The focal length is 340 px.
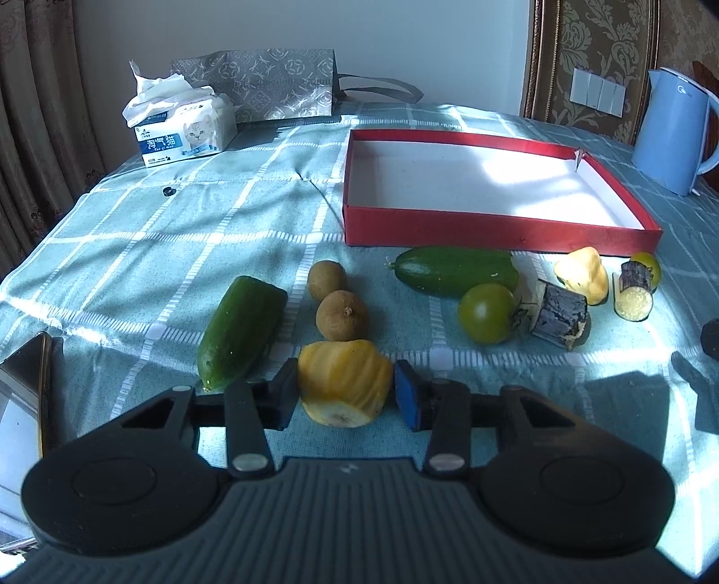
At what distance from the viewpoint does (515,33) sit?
543mm

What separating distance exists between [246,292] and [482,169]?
0.30 metres

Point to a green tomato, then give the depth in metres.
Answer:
(488,313), 0.166 metres

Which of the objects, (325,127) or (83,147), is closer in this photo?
(325,127)

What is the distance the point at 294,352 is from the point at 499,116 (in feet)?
2.01

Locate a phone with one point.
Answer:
(23, 404)

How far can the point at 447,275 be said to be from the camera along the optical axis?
0.19 m

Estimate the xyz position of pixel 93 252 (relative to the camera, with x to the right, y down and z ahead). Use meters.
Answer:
(-0.253, -0.032, 0.261)

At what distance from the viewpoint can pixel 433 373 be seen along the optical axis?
0.17 meters

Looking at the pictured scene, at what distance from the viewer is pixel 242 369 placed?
160 millimetres

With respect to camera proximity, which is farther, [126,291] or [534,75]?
[534,75]

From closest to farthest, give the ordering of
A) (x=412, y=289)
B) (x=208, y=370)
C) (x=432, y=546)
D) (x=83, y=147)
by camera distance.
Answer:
(x=432, y=546), (x=208, y=370), (x=412, y=289), (x=83, y=147)

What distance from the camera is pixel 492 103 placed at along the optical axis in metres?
0.69

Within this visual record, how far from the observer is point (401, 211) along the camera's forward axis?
0.22 m

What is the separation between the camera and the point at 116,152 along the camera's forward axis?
0.85 meters

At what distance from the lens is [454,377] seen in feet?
0.55

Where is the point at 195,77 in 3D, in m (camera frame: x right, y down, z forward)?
(-0.251, -0.339, 0.430)

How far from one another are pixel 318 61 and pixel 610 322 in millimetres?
506

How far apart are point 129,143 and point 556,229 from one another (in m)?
1.12

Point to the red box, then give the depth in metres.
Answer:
(450, 222), 0.226 metres
